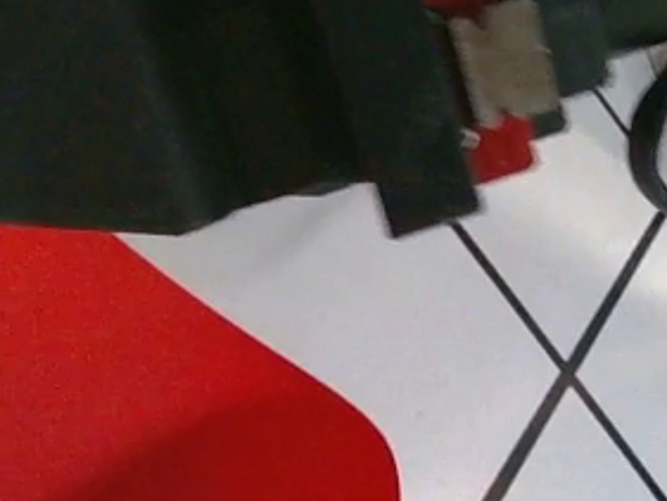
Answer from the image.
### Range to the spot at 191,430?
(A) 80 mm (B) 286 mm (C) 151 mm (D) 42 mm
C

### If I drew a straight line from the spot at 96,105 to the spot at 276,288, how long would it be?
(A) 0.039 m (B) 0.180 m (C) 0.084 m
C

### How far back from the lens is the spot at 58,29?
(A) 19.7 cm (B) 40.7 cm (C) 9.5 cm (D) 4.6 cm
C

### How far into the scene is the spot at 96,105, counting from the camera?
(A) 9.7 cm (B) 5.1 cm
A

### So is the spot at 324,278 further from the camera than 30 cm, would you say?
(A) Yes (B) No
B

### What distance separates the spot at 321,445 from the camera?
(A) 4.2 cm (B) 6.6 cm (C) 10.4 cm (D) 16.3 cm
D

